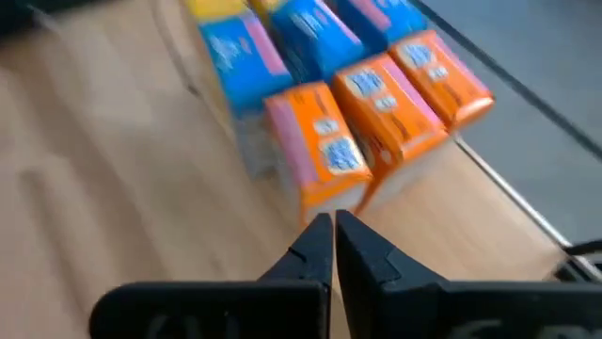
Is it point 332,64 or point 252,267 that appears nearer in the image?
point 332,64

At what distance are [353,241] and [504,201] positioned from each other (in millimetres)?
297

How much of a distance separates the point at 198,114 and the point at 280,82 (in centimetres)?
21.8

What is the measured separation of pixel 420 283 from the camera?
0.058 meters

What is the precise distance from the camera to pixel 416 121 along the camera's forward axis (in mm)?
182

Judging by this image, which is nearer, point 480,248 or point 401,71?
point 401,71

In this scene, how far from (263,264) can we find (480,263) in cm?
20.5

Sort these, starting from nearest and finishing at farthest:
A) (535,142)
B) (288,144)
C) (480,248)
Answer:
(288,144) → (480,248) → (535,142)

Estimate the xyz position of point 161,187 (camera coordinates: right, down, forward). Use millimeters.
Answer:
(-159, 20, 331)

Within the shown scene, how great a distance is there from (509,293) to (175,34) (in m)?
0.489

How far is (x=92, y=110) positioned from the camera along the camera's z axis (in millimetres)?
365

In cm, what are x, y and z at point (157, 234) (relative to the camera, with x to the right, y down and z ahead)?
(-15.3, 6.7, 31.0)

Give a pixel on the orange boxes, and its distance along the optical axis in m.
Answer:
(320, 154), 0.166 m

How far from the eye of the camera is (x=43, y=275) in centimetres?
28.6

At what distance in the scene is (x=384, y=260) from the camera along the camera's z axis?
2.67 inches

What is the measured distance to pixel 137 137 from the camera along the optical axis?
0.355 meters

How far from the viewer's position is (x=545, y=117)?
60.70 inches

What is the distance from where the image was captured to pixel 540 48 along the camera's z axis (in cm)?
176.0
